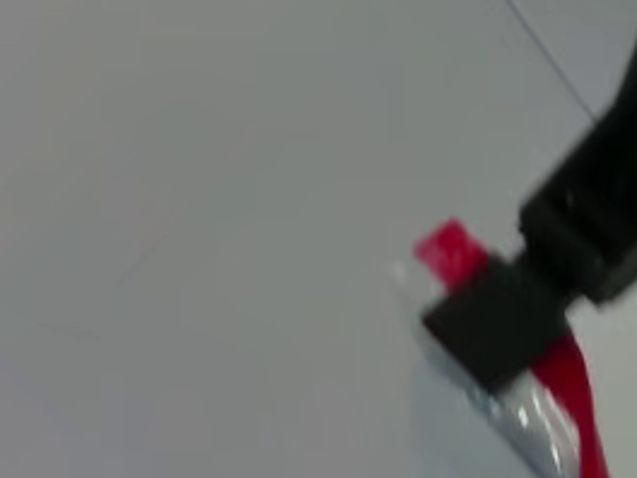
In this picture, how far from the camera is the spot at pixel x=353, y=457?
around 0.626 m
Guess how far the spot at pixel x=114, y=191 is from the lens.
around 0.581 m
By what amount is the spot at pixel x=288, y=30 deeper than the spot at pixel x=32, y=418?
around 0.155 m
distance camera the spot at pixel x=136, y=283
around 0.575 m
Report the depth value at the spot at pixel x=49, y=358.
around 0.537 m
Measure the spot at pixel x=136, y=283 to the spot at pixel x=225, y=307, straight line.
around 0.045 m
